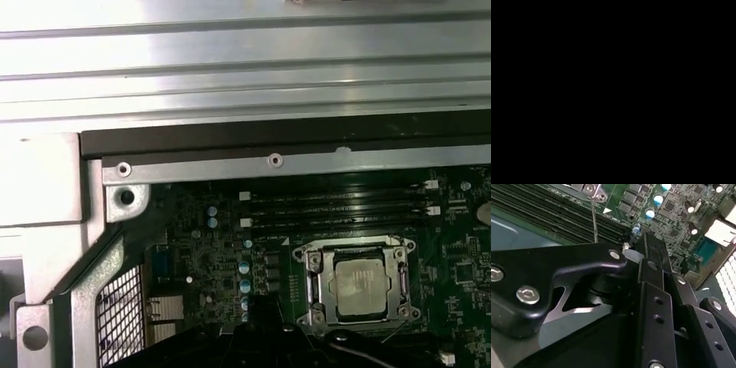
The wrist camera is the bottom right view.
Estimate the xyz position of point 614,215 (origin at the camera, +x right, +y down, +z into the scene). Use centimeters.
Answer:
(0.1, -5.6, 23.7)

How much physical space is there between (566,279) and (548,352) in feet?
0.110

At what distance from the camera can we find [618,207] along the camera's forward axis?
23.1cm

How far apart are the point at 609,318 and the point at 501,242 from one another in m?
0.179

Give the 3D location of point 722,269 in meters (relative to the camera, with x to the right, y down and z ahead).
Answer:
(0.093, -0.005, 0.212)

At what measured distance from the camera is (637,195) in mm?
221

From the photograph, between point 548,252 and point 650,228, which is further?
point 650,228

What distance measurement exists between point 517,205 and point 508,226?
0.023 m

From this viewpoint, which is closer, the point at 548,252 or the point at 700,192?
the point at 548,252

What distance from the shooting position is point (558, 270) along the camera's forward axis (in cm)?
9.0

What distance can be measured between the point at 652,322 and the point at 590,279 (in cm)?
3.8

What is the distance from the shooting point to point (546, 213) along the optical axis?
24.1 cm

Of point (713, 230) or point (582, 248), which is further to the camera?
point (713, 230)

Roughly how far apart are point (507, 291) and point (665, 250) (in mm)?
96

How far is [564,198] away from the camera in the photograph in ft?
0.759

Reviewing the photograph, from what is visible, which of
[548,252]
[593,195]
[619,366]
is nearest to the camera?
[619,366]

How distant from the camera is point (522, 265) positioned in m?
0.084

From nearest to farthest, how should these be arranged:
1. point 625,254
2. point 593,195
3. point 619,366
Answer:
point 619,366 < point 625,254 < point 593,195

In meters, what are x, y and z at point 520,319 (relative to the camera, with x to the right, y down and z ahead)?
(-0.024, 0.012, 0.070)

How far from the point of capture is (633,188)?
8.43 inches

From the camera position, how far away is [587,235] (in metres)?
0.250

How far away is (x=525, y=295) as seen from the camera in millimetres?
74
